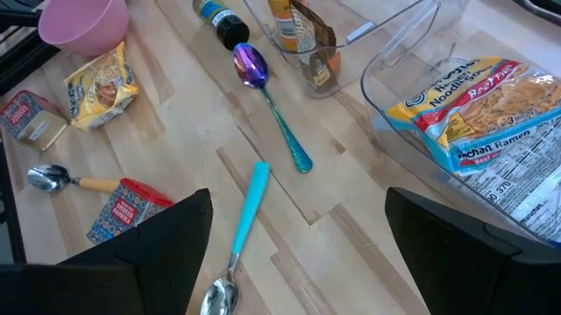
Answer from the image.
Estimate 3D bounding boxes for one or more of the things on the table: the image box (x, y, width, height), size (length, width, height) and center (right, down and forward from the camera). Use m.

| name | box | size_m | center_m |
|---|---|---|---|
| teal handled spoon | [233, 43, 80, 130] | [0.191, 0.039, 0.033] | [-0.014, -0.066, 0.365] |

